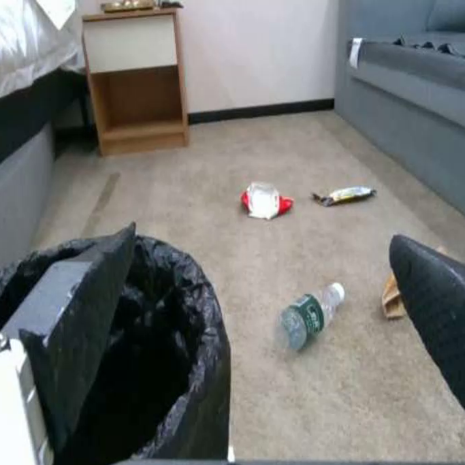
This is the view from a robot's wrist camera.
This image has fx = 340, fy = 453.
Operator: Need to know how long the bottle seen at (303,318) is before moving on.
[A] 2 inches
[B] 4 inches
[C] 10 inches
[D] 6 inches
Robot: D
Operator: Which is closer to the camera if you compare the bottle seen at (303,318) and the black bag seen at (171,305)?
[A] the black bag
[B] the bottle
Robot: A
